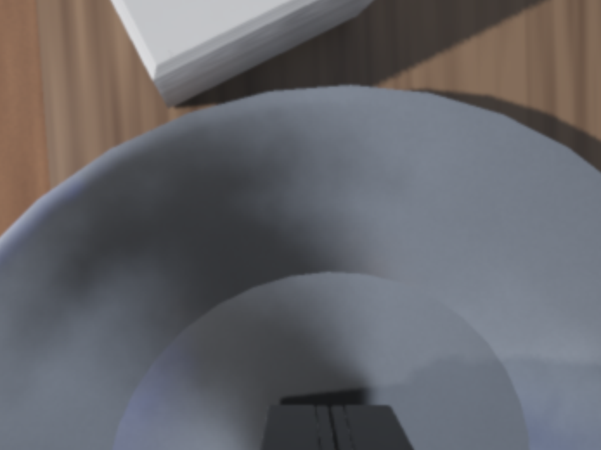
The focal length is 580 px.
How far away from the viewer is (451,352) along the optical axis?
0.117 m

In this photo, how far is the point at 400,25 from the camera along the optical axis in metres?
0.113

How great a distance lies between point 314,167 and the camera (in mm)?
97

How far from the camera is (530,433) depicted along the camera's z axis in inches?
4.80

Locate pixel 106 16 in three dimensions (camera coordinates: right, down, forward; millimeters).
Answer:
(-36, -38, 103)

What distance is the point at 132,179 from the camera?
0.291 feet

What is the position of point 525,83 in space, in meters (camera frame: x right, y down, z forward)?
(0.045, -0.028, 0.118)

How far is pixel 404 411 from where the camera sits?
117 mm

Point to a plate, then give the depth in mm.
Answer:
[316,296], 111 mm

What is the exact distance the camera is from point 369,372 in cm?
11.5

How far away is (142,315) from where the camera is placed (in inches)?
4.00
